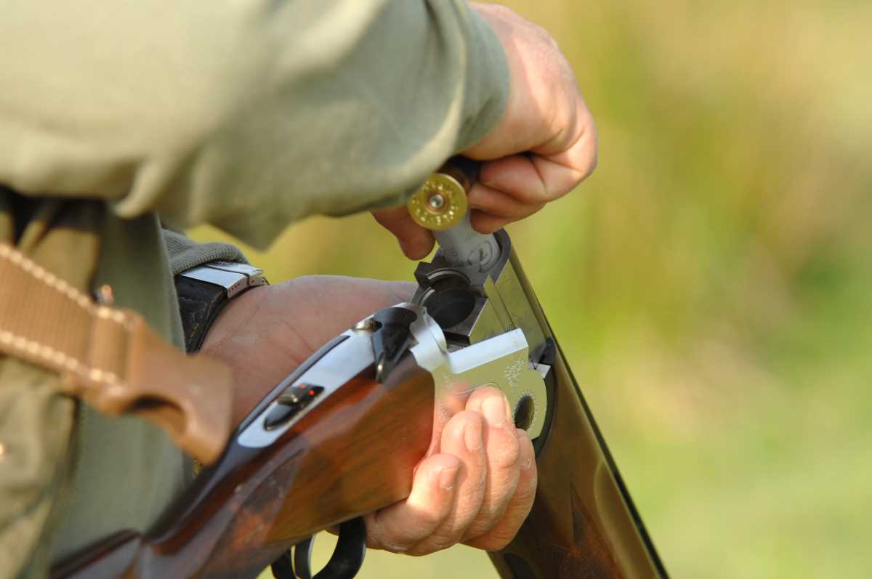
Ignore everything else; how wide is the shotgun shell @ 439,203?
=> 0.021 m.
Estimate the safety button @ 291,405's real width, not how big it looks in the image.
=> 0.009 m.
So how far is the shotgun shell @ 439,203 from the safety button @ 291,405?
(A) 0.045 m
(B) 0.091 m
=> B
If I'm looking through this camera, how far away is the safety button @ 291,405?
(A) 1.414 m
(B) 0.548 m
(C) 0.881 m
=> B
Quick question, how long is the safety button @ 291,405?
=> 0.025 m.
